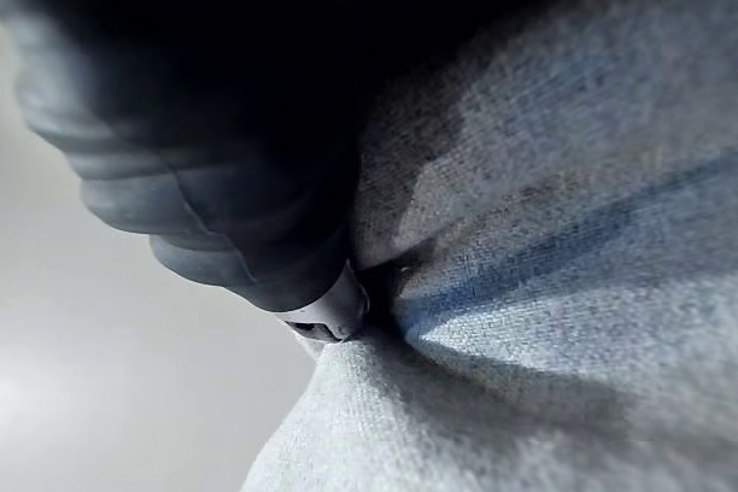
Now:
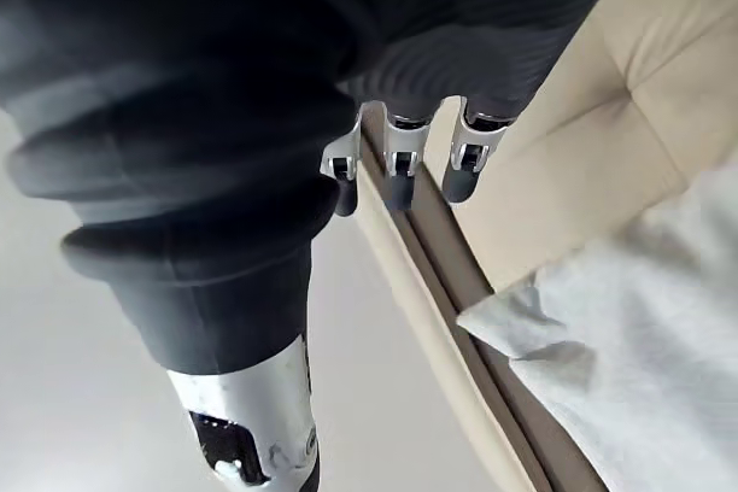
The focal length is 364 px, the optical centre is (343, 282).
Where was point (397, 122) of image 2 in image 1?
moved
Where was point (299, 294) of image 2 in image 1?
on the gripper
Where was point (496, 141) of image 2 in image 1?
moved
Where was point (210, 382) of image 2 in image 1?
moved
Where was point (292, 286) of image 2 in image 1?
on the gripper
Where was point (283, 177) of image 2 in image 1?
on the gripper
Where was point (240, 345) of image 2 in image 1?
on the gripper
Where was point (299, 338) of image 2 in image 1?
on the gripper
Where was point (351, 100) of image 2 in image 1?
on the gripper
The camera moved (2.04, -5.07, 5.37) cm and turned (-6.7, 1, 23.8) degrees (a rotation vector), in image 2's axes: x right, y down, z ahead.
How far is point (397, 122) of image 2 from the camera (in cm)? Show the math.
Match in image 1: it moved, so can't triangulate
Depth by eye ≈ 14.4 cm
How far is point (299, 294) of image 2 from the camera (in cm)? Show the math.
Match in image 1: it moves with the camera, so can't triangulate
Depth by eye ≈ 7.0 cm
